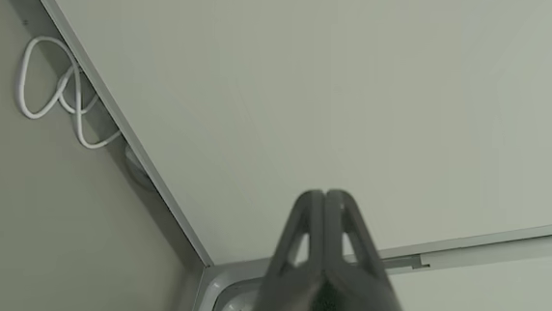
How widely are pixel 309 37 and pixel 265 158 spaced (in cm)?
22.0

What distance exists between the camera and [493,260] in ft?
2.711

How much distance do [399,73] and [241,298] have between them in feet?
1.822

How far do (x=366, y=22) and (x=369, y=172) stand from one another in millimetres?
248

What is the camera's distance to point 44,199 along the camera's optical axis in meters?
0.704

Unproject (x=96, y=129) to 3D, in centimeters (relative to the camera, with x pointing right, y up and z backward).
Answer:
(-29.6, 4.2, -83.3)

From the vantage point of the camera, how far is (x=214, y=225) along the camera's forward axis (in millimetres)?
891

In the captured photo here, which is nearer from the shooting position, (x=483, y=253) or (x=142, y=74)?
(x=142, y=74)

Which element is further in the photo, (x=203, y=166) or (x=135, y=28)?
(x=203, y=166)

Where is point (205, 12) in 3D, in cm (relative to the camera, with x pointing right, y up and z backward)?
(-9.4, 19.5, -66.3)

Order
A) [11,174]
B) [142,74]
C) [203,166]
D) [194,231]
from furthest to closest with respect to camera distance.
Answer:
[194,231]
[203,166]
[142,74]
[11,174]

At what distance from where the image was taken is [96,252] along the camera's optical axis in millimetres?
769

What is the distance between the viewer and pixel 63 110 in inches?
30.47

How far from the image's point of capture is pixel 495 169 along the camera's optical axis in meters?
0.723

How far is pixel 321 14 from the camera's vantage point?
63.5cm

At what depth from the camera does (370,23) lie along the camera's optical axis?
2.067ft

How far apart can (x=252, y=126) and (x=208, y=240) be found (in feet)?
0.916

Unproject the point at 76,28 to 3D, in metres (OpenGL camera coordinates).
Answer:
(-0.280, 0.180, -0.712)

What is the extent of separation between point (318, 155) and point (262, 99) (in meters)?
0.128

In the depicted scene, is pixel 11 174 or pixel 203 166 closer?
pixel 11 174

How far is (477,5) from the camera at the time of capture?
59.2cm

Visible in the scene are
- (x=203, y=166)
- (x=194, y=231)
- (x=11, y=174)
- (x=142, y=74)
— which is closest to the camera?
(x=11, y=174)

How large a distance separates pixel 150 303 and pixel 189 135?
31.6 cm
